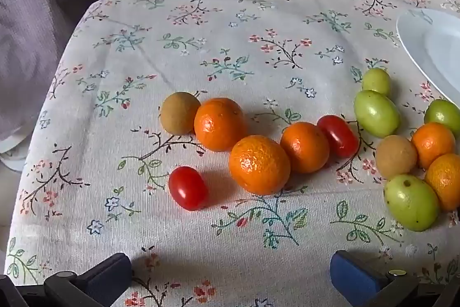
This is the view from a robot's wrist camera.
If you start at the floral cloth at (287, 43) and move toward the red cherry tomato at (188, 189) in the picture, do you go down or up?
down

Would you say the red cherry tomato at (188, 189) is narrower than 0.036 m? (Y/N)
Y

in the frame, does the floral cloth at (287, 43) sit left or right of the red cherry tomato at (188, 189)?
right

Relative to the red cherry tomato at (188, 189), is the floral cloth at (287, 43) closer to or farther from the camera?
farther

